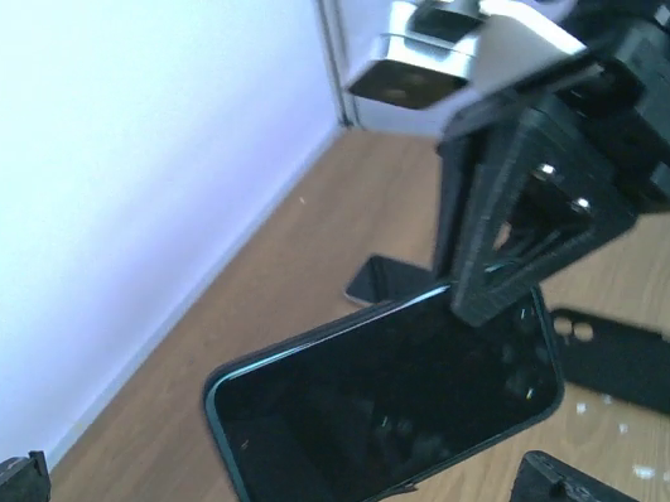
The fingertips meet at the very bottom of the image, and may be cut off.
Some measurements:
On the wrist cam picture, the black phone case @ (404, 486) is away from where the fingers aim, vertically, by 8.2cm down.
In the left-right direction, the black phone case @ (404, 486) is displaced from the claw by 5.4cm right.
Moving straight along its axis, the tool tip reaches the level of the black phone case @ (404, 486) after 8.0cm.
